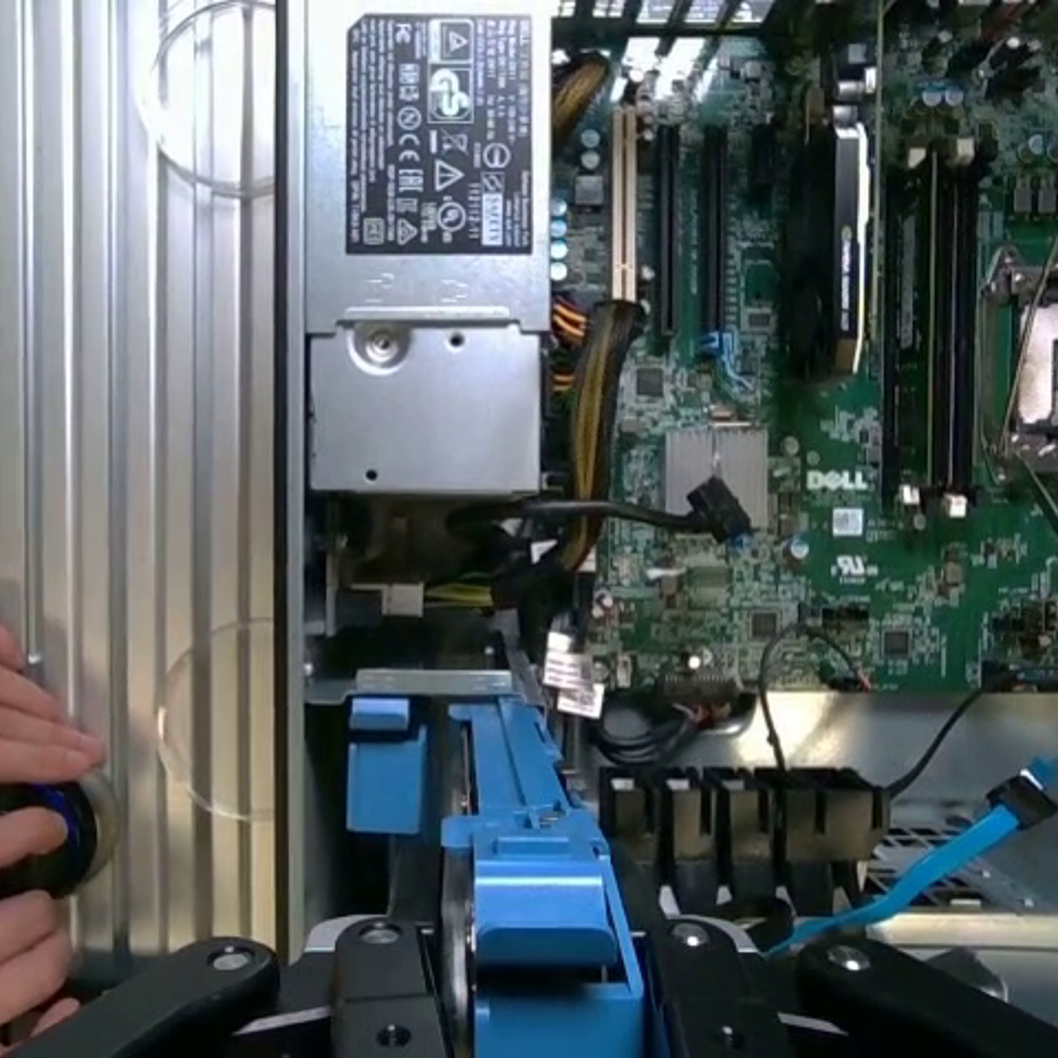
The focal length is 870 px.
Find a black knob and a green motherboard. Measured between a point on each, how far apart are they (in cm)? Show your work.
Black knob: at (82, 803), depth ≈ 39.1 cm
Green motherboard: at (1041, 571), depth ≈ 37.9 cm
Difference across the image ≈ 44.1 cm
Depth difference = 39.1 − 37.9 = 1.2 cm
Total distance = √(difference across the image² + depth difference²) = √(44.1² + 1.2²) = 44.1 cm
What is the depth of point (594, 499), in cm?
30.2
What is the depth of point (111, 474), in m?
0.41
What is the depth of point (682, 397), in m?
0.38
